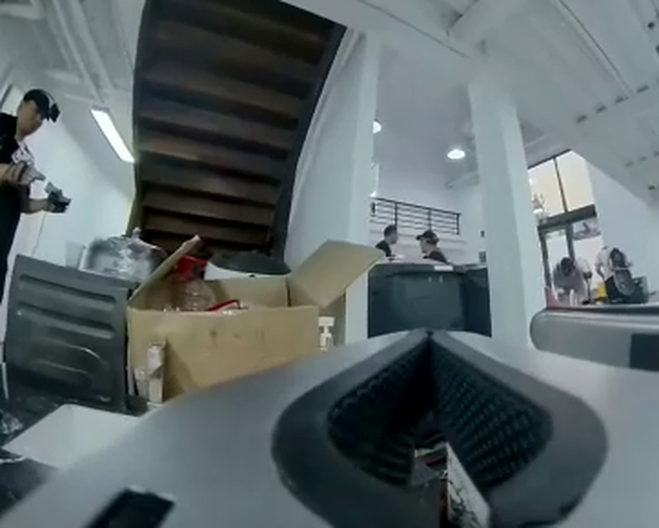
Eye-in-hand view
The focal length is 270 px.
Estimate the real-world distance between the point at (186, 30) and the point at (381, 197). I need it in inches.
My estimate is 222.2 in.
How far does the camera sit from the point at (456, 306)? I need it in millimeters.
Roughly 1406 mm from the viewpoint.
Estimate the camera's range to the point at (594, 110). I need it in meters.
Estimated at 1.601 m.
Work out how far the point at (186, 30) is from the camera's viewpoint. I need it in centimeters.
138.0 cm.
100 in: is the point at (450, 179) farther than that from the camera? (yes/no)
Yes
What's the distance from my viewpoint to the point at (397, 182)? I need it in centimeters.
666.0 cm from the camera.
